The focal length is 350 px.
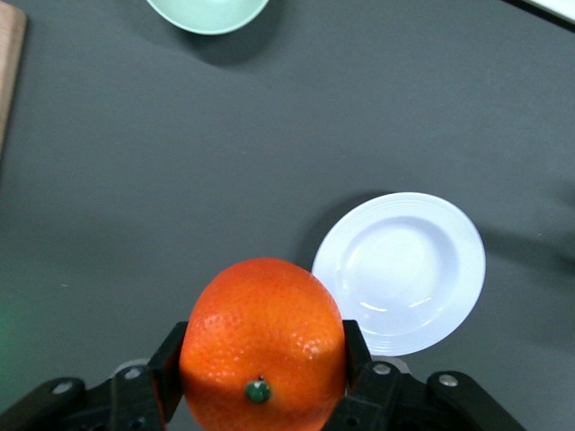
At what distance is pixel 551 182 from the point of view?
1.480 feet

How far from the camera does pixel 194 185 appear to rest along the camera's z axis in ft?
1.36

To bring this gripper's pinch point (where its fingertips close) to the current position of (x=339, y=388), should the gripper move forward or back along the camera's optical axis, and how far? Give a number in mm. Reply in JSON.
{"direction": "back", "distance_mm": 36}

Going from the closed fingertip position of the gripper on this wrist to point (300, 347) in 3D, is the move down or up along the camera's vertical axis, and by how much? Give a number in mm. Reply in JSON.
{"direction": "up", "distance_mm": 18}

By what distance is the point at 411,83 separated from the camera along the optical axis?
40.5 centimetres

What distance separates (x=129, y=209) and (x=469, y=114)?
42.5 centimetres

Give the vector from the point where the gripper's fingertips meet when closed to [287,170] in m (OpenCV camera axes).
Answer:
(0.008, -0.121, 0.254)

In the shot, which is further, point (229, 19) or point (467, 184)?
point (467, 184)

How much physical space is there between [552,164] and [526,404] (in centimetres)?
37.5

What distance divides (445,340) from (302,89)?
0.40 m

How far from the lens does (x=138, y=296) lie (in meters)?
0.44

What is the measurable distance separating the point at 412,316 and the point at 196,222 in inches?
12.17

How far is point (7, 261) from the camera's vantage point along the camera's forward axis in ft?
1.37

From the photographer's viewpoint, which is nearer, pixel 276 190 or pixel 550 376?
pixel 276 190

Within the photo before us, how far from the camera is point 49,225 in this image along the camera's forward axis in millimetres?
411

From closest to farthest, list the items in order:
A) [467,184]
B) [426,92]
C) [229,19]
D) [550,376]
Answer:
[229,19] < [426,92] < [467,184] < [550,376]

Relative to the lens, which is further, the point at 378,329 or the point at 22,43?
the point at 378,329

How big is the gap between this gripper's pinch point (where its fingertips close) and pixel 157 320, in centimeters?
33.9

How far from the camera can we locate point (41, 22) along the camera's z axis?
359 mm

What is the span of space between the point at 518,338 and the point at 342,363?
1.667 feet

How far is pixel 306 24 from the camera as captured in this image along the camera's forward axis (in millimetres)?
379

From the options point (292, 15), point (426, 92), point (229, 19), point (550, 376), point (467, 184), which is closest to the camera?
point (229, 19)

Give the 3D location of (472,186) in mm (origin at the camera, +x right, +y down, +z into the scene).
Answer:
(233, -42, 444)

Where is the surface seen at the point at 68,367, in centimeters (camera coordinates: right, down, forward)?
(-29.5, 19.8, 46.0)

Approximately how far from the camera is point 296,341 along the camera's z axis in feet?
0.40

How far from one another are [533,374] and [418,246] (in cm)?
30.0

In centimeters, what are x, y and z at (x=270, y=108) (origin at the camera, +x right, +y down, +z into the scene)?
(-2.2, -12.7, 39.9)
